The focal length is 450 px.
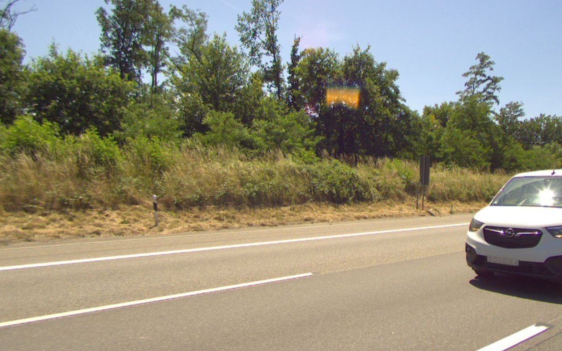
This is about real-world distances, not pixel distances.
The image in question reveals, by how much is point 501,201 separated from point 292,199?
1252cm

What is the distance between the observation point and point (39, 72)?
973 inches

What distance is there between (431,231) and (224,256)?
7635mm

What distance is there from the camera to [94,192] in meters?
15.0

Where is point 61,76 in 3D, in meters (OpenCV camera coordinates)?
(-11.30, -4.93, 24.20)

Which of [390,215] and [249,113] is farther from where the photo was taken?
[249,113]

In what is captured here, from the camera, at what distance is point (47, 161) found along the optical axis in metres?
15.0

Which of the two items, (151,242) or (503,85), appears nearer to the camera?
(151,242)

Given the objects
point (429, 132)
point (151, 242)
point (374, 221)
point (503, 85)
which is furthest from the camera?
point (503, 85)

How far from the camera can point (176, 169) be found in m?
17.9

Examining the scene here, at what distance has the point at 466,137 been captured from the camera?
4117 cm

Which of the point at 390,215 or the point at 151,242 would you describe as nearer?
the point at 151,242

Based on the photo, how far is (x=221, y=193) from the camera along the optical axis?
57.6 ft

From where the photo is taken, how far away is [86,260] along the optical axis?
8.92 metres

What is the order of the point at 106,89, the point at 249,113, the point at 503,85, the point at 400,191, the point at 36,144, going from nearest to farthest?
1. the point at 36,144
2. the point at 400,191
3. the point at 106,89
4. the point at 249,113
5. the point at 503,85

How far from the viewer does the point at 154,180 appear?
1702 cm

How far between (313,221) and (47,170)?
30.5 feet

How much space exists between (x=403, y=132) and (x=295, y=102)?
31.9 ft

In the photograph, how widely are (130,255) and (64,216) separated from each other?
4.86m

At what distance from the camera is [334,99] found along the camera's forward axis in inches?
1337

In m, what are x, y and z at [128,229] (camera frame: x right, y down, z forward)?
(-4.50, 1.54, 13.64)

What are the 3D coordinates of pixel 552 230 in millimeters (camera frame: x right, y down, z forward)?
(3786, 737, 6048)

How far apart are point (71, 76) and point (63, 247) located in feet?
55.3
